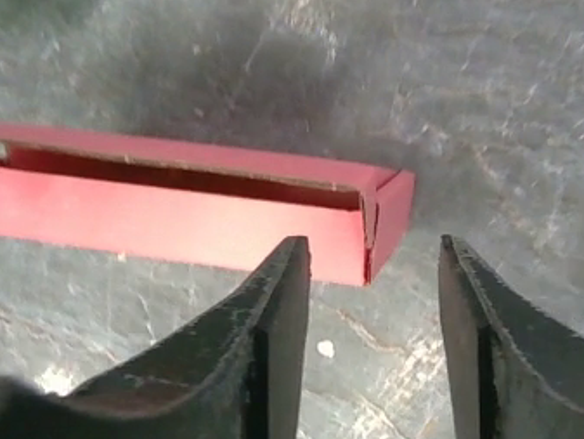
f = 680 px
the spot at (482, 160) range from camera: 0.259 meters
the spot at (432, 432) camera depth: 0.285 meters
range the spot at (106, 386) to the spot at (177, 89): 0.226 meters
depth reading for the spot at (106, 386): 0.078 meters
camera depth of the spot at (295, 219): 0.199 meters
camera-to-spot at (565, 11) distance: 0.240 meters
measured depth of the spot at (257, 190): 0.205 meters
the spot at (565, 11) ↔ the spot at (295, 219) distance: 0.135 meters
